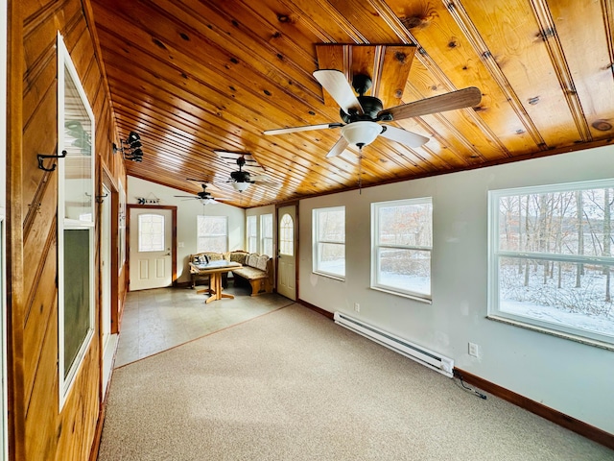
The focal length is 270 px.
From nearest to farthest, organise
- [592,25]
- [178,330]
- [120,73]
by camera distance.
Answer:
1. [592,25]
2. [120,73]
3. [178,330]

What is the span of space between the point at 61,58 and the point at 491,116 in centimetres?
235

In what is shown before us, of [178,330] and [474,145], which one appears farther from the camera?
[178,330]

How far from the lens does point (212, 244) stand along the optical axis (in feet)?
24.1

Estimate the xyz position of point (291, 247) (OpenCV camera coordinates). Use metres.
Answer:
(-0.34, 0.36, 5.73)

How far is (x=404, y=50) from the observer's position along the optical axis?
137 centimetres

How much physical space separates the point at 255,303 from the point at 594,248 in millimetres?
4795

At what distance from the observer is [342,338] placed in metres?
3.64

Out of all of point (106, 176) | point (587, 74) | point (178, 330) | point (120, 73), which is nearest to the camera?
point (587, 74)

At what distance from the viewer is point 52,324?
960 millimetres

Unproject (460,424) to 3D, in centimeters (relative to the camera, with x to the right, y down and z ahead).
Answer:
(119, 151, 210)

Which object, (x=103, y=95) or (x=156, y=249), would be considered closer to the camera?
(x=103, y=95)

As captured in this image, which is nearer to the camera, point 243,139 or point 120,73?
point 120,73

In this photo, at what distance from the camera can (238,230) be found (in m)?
7.78

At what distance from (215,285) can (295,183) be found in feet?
9.31

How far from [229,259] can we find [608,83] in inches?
282

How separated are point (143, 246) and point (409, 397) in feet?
20.4

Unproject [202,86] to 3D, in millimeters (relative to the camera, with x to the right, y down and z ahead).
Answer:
(-795, -1096, 2055)

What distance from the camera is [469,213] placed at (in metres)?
2.65

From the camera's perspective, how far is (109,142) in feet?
8.71

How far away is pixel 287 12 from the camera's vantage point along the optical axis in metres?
1.30

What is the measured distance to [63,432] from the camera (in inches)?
43.4

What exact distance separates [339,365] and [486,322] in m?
1.53
